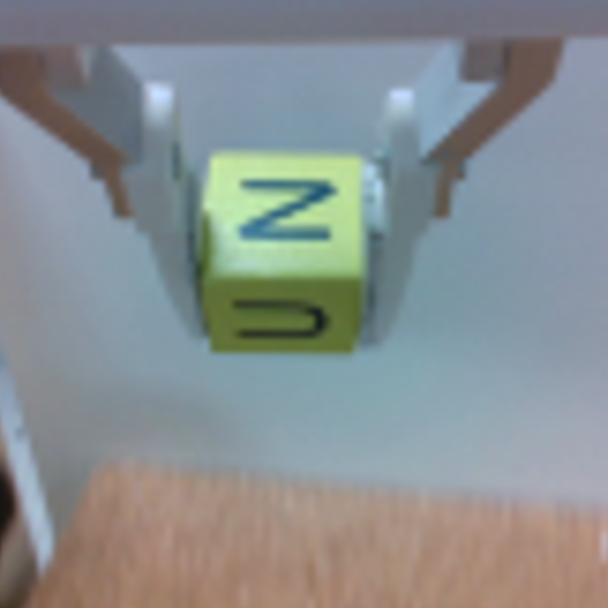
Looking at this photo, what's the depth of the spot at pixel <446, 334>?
15.2 in
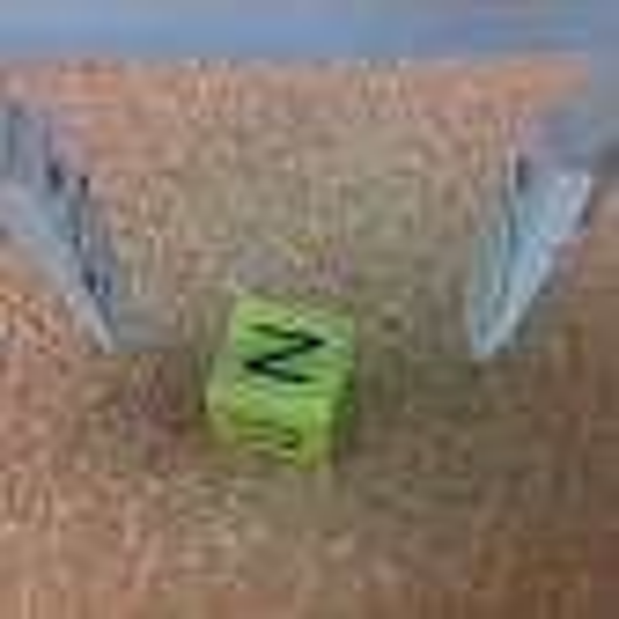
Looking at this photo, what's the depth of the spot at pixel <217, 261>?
10.9 in
